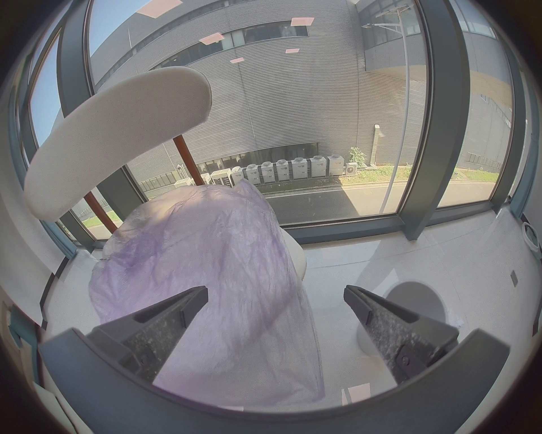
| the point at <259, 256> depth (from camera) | 18.2 cm |
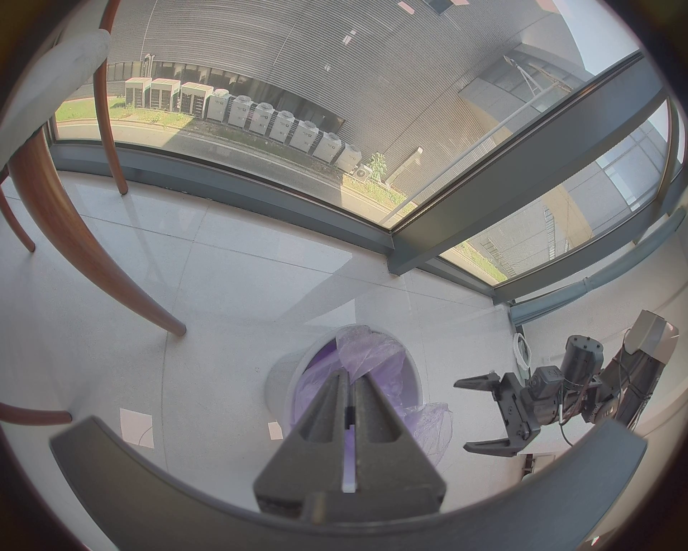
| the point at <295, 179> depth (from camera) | 51.4 cm |
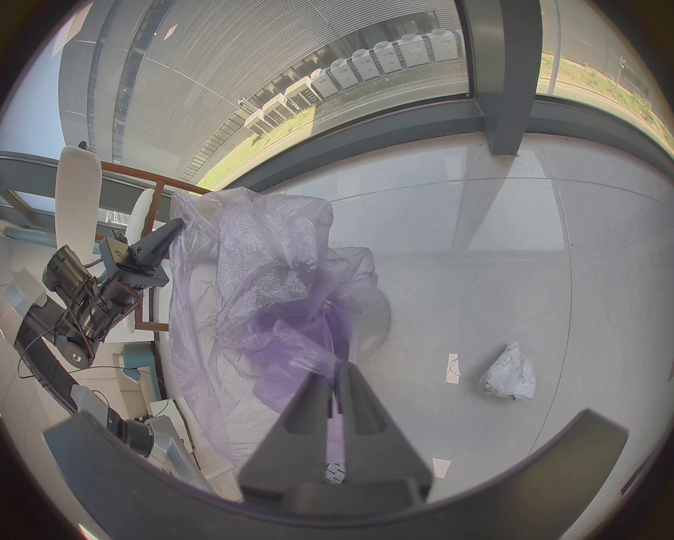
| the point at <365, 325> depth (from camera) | 41.3 cm |
